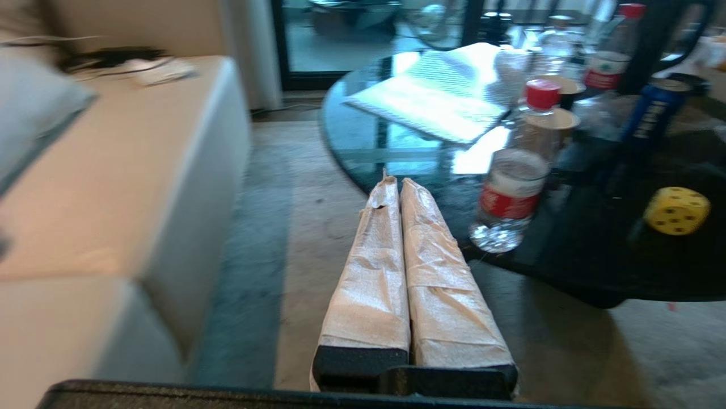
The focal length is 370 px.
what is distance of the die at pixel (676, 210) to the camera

48.9 centimeters

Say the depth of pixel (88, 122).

71.0 centimeters

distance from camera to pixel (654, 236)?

51.2 centimeters

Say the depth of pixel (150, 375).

48.8 centimeters

